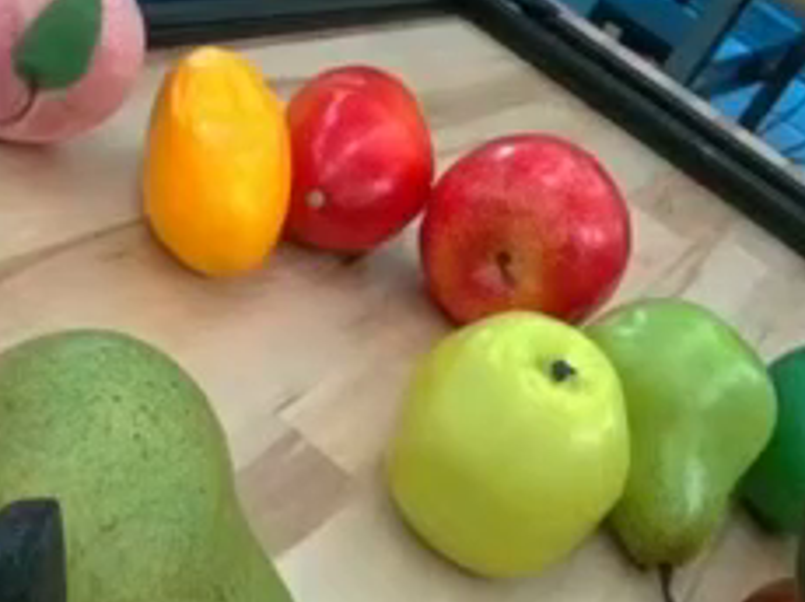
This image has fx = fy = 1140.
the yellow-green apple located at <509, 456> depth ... 32 cm
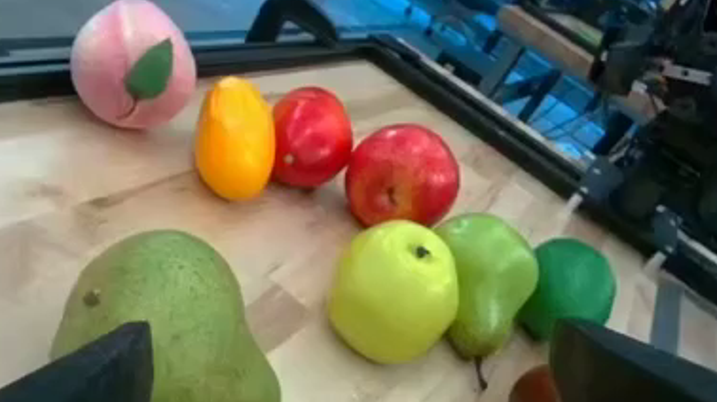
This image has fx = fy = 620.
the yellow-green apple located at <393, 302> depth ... 32 cm
